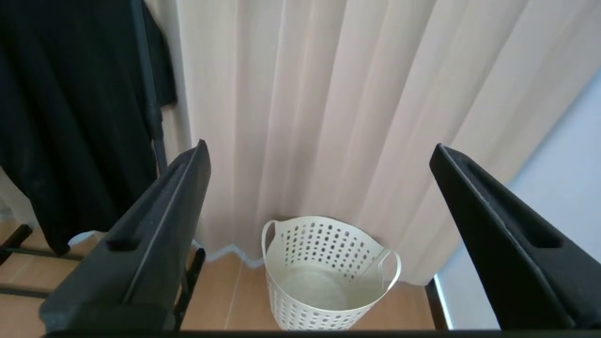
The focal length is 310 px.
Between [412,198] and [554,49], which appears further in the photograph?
[412,198]

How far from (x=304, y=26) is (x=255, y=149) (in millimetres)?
413

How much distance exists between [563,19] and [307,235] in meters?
0.996

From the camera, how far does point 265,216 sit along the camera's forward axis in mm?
1173

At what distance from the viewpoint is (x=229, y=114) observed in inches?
36.47

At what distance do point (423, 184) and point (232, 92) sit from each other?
67.9 cm

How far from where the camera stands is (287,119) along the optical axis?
91.1 centimetres

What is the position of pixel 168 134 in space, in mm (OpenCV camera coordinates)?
(-408, -110, 946)

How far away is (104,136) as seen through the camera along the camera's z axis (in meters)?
0.799

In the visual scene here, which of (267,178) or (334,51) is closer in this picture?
(334,51)

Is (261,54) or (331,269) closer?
(261,54)

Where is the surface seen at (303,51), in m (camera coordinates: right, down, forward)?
(0.013, -0.305, 0.776)

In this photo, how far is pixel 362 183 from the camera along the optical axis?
1.037 m

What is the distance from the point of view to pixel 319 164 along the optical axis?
1.008 metres

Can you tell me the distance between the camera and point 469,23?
0.697m

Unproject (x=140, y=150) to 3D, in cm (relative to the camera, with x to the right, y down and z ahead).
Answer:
(-44.8, -5.4, 85.3)

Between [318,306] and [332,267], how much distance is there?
169 millimetres

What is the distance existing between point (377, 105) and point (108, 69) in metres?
0.701

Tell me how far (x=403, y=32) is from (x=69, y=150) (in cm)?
85.2

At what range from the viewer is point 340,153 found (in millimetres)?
972

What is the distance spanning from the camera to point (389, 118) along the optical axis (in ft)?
2.866
